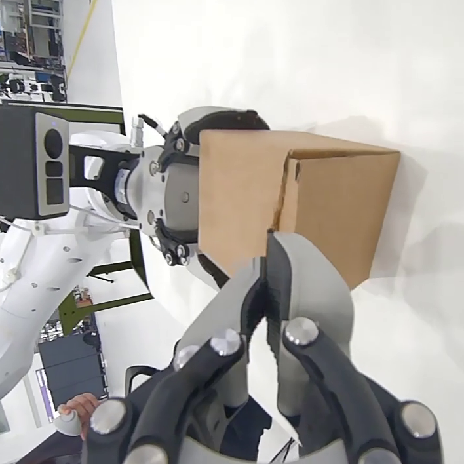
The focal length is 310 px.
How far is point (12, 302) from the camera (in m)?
0.338
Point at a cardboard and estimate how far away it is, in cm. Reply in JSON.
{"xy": [322, 189], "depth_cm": 13.8}
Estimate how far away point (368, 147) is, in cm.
16.8
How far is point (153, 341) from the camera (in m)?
2.942
